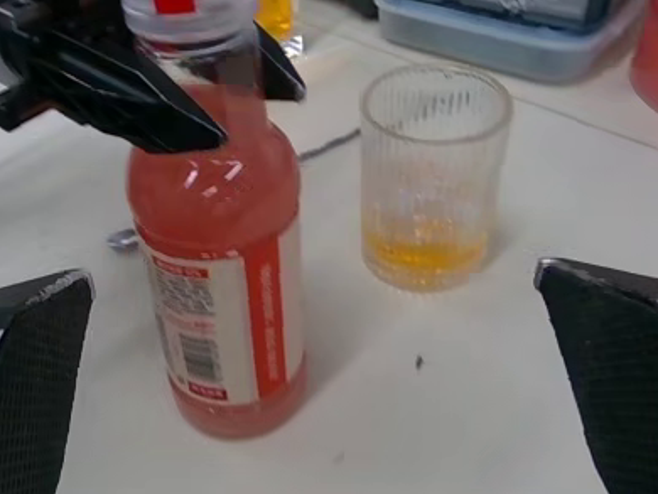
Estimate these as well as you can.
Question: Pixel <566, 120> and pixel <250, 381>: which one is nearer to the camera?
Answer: pixel <250, 381>

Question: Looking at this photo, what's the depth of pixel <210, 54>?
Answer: 183 mm

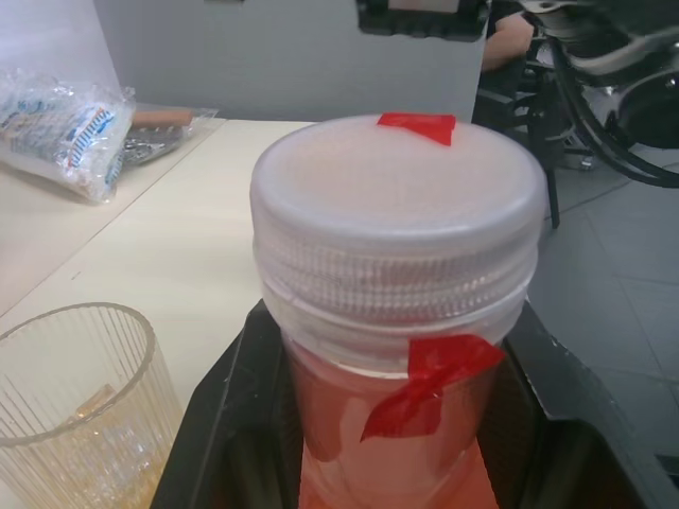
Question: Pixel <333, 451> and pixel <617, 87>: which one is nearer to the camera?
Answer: pixel <333, 451>

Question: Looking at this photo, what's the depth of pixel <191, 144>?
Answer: 572 mm

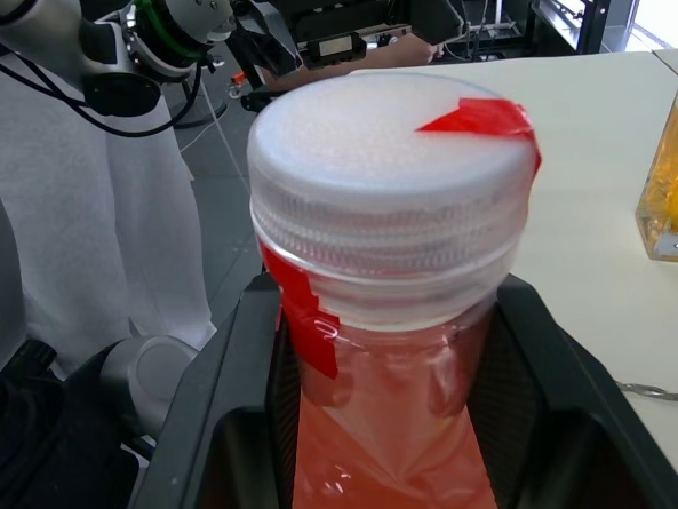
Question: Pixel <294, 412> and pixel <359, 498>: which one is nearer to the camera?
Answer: pixel <294, 412>

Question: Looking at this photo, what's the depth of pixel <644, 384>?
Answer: 231 mm

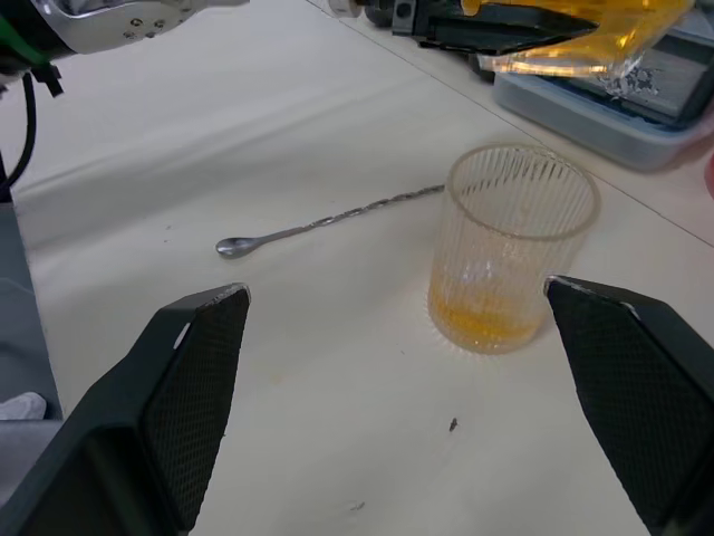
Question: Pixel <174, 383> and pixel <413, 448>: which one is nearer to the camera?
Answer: pixel <174, 383>

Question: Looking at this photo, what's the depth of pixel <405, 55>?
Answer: 483 mm

